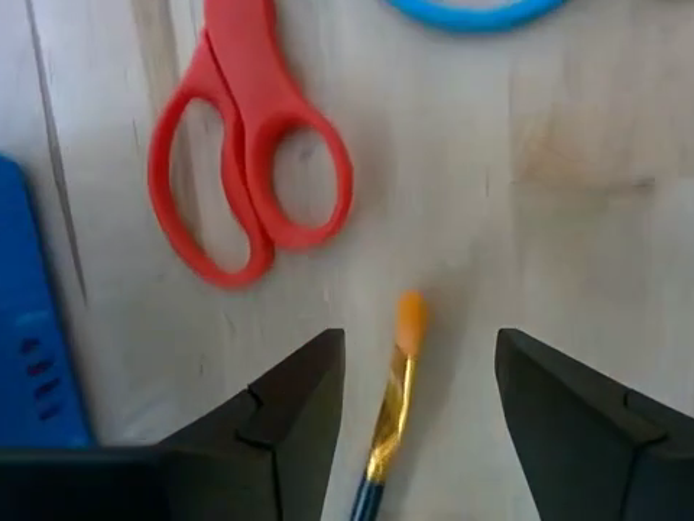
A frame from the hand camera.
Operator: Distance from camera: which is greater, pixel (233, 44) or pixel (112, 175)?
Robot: pixel (112, 175)
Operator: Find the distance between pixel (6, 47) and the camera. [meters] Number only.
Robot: 0.145
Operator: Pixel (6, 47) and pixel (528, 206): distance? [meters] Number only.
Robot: 0.157
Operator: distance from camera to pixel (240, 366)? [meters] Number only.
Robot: 0.144
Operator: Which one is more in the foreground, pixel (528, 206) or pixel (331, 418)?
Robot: pixel (331, 418)
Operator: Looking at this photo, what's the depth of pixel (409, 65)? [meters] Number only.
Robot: 0.117
